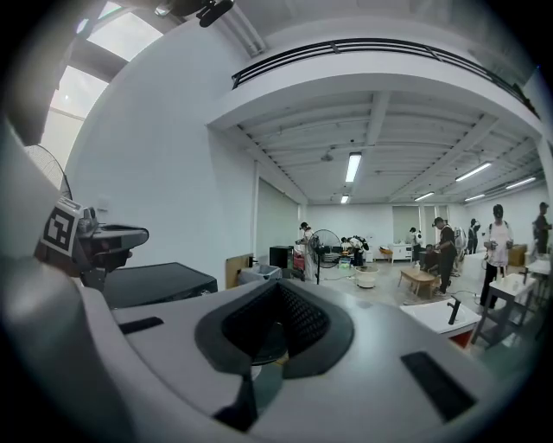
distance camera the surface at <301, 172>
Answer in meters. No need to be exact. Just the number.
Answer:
3.28
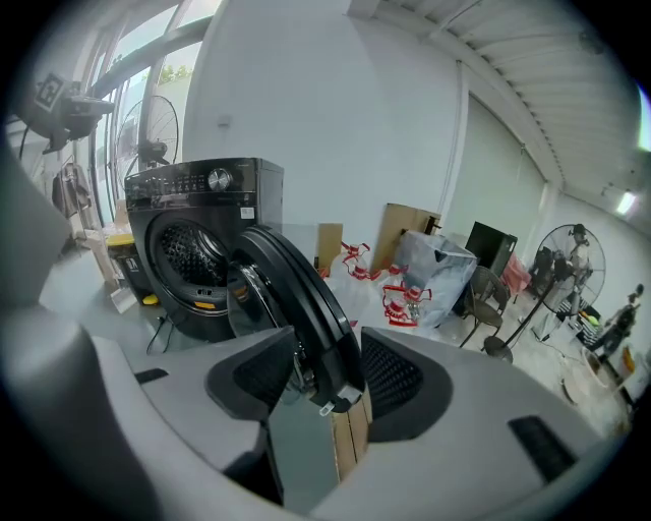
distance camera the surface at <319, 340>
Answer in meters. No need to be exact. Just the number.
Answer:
0.18
